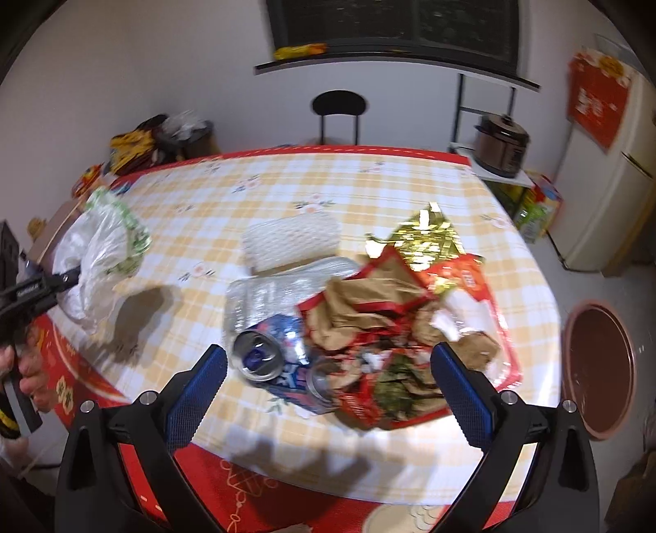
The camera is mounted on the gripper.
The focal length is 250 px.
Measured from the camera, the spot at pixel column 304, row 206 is 42.9 cm away.
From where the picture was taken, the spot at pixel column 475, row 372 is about 7.9 cm away.
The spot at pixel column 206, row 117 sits 116.0 cm from the camera.
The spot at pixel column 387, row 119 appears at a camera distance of 116.3 cm.
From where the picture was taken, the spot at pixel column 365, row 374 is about 16.9 cm away.
